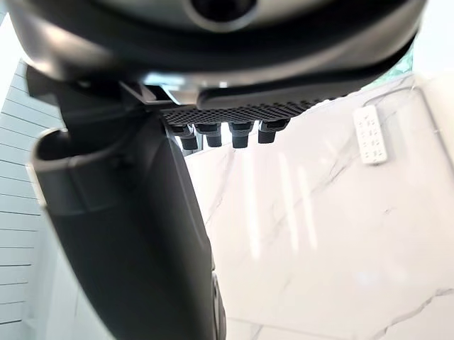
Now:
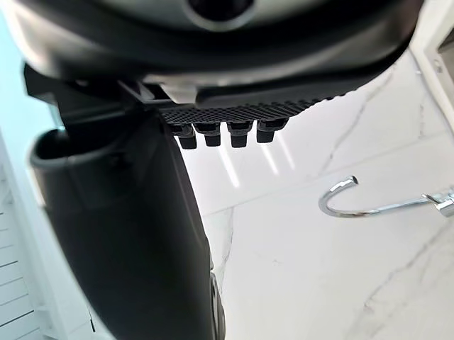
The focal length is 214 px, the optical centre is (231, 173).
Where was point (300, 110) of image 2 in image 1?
on the gripper
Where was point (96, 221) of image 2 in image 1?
on the gripper
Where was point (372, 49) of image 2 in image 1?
on the gripper
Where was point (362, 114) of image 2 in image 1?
[413, 300]
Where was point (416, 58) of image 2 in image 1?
out of view
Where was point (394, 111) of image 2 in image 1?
[444, 312]
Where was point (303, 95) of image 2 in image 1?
on the gripper
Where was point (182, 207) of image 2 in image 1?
on the gripper
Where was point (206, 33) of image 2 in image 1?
on the gripper
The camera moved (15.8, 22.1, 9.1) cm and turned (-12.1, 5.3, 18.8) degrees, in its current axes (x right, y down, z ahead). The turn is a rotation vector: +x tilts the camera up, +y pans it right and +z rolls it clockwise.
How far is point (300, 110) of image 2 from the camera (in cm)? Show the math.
Match in image 1: it moves with the camera, so can't triangulate
Estimated depth: about 7.7 cm
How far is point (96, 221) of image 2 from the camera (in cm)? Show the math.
Match in image 1: it moves with the camera, so can't triangulate
Estimated depth: about 4.6 cm
